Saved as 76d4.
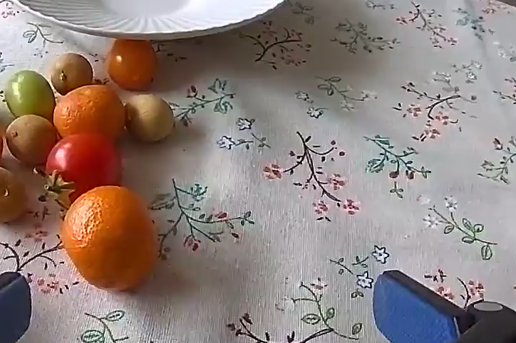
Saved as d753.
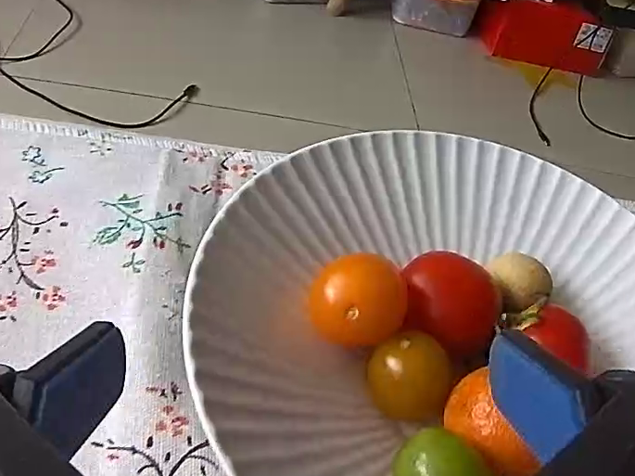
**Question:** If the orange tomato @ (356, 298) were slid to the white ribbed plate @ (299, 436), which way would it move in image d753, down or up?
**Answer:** Down

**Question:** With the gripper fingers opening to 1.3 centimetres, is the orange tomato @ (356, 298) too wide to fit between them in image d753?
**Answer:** Yes

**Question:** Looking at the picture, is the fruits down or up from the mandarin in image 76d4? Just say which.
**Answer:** Up

